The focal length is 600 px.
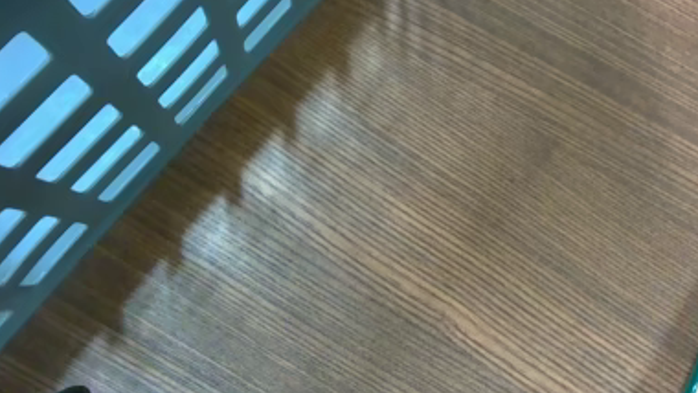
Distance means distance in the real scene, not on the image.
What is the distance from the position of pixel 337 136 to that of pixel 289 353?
9.6 cm

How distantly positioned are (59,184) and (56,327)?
10.5 centimetres

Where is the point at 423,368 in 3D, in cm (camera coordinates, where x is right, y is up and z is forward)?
(3.2, -7.2, 24.8)

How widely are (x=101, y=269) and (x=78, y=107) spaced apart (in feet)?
0.409

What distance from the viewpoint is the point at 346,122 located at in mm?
272

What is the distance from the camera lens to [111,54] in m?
0.152

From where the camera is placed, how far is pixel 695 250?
0.253 metres

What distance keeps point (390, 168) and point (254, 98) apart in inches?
2.71

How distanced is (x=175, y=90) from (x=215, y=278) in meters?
0.090

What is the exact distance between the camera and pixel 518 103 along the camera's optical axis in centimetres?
27.1

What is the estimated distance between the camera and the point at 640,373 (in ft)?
0.798

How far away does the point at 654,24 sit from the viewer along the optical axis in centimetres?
27.7

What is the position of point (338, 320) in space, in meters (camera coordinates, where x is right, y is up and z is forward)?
(-0.003, -0.052, 0.254)

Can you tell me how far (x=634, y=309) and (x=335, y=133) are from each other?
0.507 ft

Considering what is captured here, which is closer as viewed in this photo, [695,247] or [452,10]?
[695,247]

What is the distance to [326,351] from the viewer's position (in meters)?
0.251

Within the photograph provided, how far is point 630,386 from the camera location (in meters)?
0.242

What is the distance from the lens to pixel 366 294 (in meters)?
0.255

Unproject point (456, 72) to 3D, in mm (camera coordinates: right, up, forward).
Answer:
(51, 58, 275)

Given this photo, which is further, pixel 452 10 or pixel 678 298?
pixel 452 10
